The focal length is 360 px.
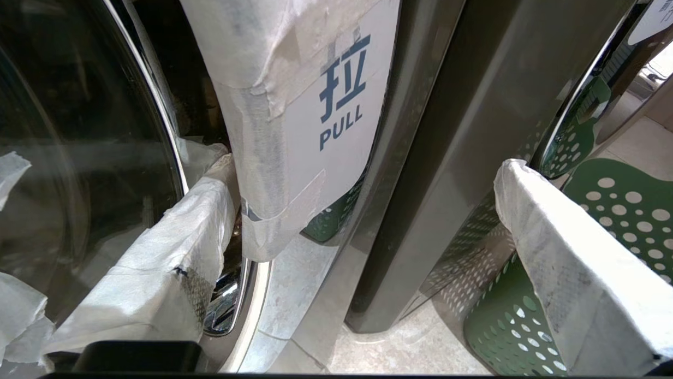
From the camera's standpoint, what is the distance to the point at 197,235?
0.095 m

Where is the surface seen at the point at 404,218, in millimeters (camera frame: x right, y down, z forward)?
(57, 24, 303)

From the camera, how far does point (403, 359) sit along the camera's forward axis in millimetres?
611

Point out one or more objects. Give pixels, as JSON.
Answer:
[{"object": "taped PULL handle", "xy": [315, 127]}]

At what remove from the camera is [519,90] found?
22.4 cm

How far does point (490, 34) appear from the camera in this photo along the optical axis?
0.182 m

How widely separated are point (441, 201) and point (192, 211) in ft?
0.754

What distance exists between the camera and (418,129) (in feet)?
0.771

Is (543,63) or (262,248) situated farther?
(543,63)

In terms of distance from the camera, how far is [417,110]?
0.221m

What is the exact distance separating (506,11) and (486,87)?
0.042 metres

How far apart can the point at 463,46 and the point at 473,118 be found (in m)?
0.047

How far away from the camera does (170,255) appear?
0.086 m

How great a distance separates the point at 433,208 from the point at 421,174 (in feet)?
0.161

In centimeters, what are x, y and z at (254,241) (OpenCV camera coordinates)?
(-2.8, 1.8, 12.2)

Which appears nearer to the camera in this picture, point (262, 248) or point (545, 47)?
point (262, 248)

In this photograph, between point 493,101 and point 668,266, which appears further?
point 668,266

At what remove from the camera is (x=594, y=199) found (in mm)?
540
